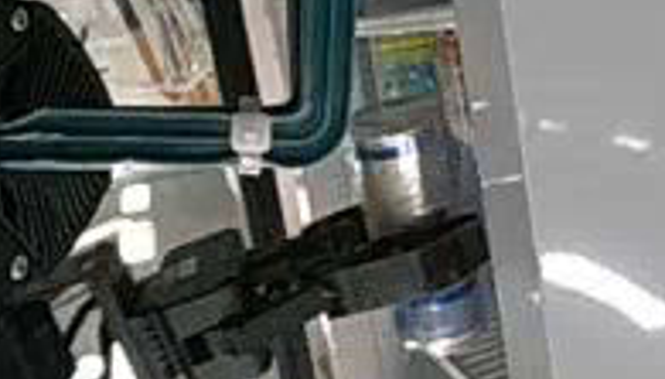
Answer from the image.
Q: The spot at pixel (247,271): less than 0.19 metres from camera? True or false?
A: False.
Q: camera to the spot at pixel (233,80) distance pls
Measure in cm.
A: 75 centimetres.
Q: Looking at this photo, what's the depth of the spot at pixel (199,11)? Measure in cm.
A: 77 centimetres.
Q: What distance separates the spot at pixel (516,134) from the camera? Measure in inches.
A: 12 inches.
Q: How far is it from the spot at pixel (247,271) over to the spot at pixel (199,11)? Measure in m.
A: 0.45 metres.
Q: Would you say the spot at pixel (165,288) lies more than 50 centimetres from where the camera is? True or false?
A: False.
